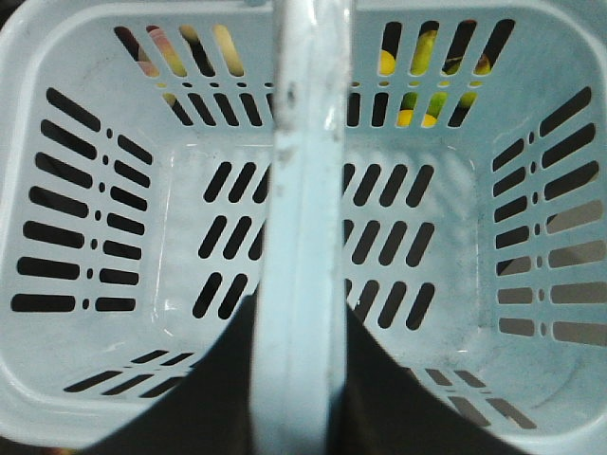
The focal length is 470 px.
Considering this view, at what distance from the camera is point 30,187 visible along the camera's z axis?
227 mm

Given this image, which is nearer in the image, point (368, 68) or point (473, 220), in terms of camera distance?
point (368, 68)

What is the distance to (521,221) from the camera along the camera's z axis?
262 millimetres

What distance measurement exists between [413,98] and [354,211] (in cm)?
8.6

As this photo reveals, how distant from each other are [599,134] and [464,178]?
117 mm

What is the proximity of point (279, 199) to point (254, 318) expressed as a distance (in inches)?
0.94

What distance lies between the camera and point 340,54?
9.0 centimetres

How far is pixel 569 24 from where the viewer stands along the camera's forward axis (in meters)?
0.199

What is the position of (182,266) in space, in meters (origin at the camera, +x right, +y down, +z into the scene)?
(-0.077, 0.042, 0.329)

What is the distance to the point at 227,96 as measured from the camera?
0.943ft

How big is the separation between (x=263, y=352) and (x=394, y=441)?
1.00 inches

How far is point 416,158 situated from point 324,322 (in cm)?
26.3

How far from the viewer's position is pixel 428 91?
27.3cm

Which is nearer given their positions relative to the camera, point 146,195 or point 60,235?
point 60,235

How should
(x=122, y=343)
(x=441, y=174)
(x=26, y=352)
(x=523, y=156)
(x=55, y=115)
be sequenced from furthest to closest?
(x=441, y=174) > (x=122, y=343) > (x=523, y=156) > (x=55, y=115) > (x=26, y=352)

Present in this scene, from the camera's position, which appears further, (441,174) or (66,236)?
(441,174)

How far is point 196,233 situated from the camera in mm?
334

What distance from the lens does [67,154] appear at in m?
0.252

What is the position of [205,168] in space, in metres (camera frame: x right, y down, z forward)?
(-0.063, -0.029, 0.344)

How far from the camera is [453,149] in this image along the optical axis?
32.1 cm

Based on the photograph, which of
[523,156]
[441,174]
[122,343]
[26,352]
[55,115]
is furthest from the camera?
[441,174]

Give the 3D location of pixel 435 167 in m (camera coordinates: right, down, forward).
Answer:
(0.099, -0.028, 0.322)
